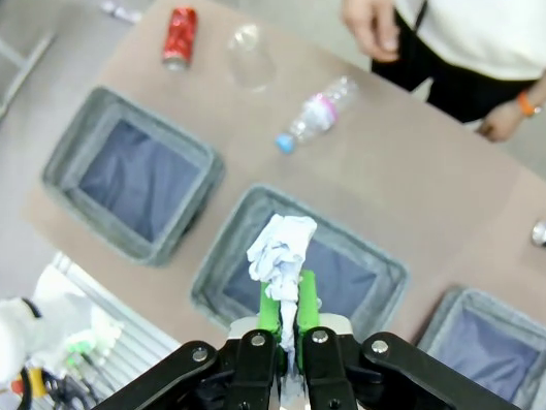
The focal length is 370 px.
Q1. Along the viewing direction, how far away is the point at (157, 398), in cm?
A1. about 8.5 centimetres

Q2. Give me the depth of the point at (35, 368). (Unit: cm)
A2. about 74.9 centimetres

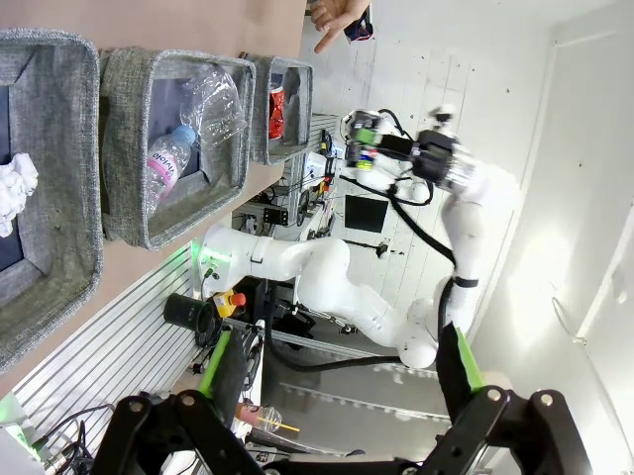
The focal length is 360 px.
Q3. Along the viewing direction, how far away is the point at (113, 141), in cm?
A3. about 31.6 centimetres

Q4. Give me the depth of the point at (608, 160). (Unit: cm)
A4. about 185.4 centimetres

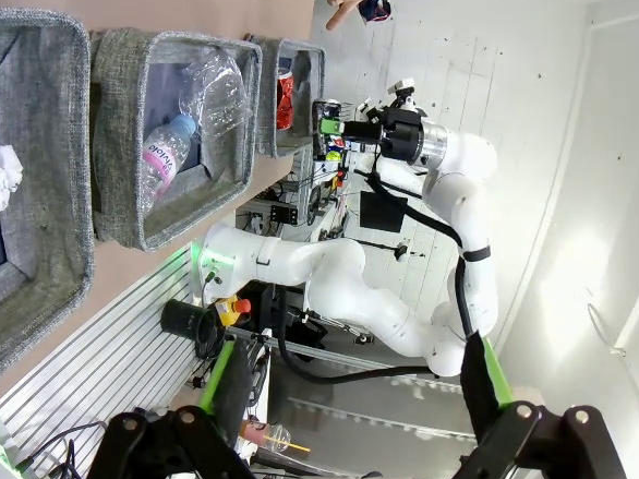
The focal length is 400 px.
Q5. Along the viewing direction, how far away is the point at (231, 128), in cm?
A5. about 56.4 centimetres

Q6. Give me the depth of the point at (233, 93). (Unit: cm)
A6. about 54.4 centimetres

